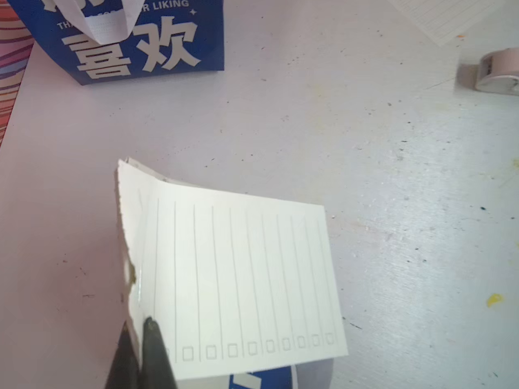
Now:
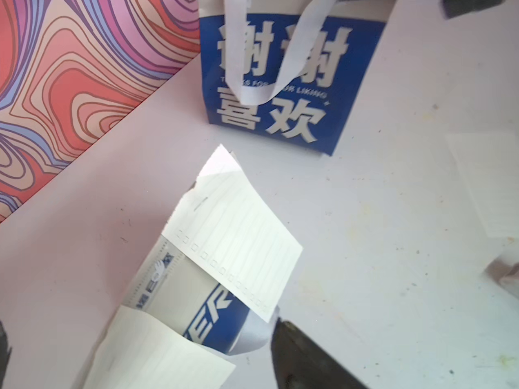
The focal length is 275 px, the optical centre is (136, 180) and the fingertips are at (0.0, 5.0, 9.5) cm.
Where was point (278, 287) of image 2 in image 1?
[327, 287]
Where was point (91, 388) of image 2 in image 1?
out of view
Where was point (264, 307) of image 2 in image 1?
[328, 339]
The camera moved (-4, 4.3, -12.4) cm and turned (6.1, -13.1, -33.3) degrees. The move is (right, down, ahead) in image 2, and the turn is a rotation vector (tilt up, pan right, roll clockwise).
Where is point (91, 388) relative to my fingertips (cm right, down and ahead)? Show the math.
In image 1: out of view, so can't triangulate
Depth by eye: about 18.1 cm
Right of the camera: about -3.0 cm
Down from the camera: about 12.9 cm
Offset = (right, down, depth) - fingertips = (-3.0, 12.9, 18.1) - (0.0, 5.0, 9.5) = (-3.0, 7.9, 8.6) cm
If I closed now, would that point be between the fingertips? no
